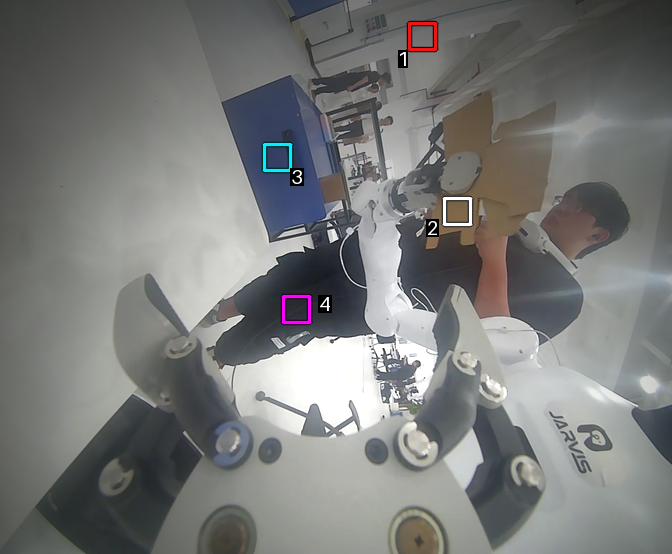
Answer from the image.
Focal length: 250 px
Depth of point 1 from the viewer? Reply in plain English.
14 feet from the camera.

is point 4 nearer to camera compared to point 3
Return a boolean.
false

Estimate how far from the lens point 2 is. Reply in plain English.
About 1 foot from the camera.

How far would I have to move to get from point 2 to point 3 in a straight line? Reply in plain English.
roughly 2 feet

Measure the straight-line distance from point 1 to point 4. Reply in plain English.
Roughly 20 feet.

